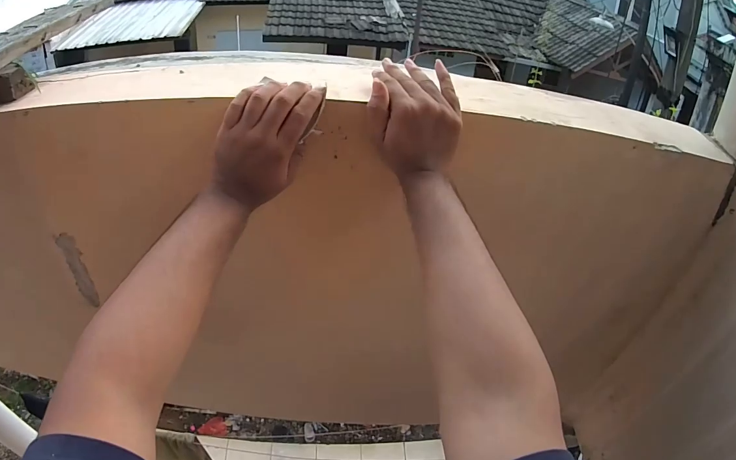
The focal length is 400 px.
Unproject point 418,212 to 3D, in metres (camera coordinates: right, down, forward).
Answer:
(0.051, -0.017, 0.406)

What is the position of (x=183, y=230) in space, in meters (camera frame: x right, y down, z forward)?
(-0.170, 0.001, 0.344)

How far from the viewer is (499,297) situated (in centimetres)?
32.2

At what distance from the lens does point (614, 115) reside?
532 millimetres

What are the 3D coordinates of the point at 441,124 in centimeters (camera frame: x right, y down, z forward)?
(8.2, -11.2, 41.8)

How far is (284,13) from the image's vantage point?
321.69 inches

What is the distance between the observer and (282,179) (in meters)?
0.419

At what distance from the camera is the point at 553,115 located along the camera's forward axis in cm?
48.7

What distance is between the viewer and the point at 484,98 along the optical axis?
485 mm

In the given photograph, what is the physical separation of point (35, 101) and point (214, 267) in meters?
0.358

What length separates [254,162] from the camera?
1.297 ft

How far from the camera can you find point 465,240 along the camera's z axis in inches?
14.46

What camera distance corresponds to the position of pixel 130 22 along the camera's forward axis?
7.352 meters

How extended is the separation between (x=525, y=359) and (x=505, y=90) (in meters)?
0.394
